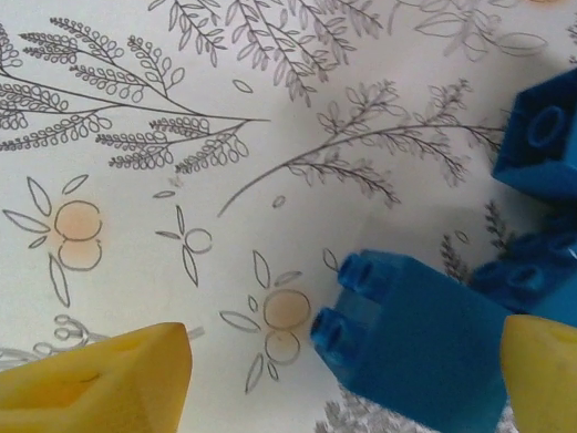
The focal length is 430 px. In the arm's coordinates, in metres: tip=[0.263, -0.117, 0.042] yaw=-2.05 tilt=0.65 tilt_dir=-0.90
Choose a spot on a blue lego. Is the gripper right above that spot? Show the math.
Blue lego: at (408, 340)
Where the gripper would land: (344, 340)
Gap right in the picture ≈ 0.013 m
Gap up in the picture ≈ 0.000 m
Picture right, in the arm's axes = (cos(yaw), sin(yaw)) = (cos(-2.05), sin(-2.05)) = (-0.461, -0.887)
Picture up, in the arm's axes = (-sin(yaw), cos(yaw)) = (0.887, -0.461)
Move = gap right · picture right + gap up · picture up = 0.013 · (-0.461, -0.887) + 0.000 · (0.887, -0.461) = (-0.006, -0.012) m
Goal = tip + move = (0.263, -0.117) + (-0.006, -0.012) = (0.257, -0.129) m
Length of the move = √((-0.006)² + (-0.012)²) = 0.013 m
Lined up (within 0.02 m)? 0.013 < 0.02, so yes
